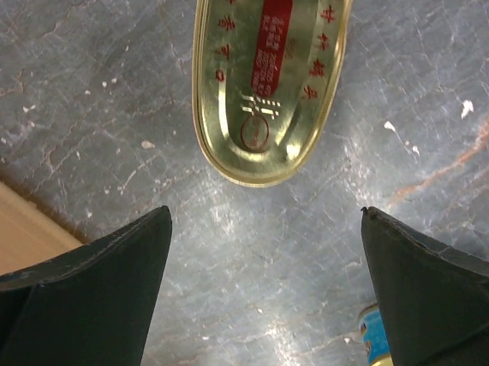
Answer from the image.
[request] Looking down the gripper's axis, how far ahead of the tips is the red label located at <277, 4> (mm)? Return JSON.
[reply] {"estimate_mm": 81}
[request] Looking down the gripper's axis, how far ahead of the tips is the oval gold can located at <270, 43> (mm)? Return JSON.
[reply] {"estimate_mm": 74}
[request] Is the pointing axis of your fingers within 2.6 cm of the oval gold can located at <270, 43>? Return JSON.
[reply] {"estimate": false}
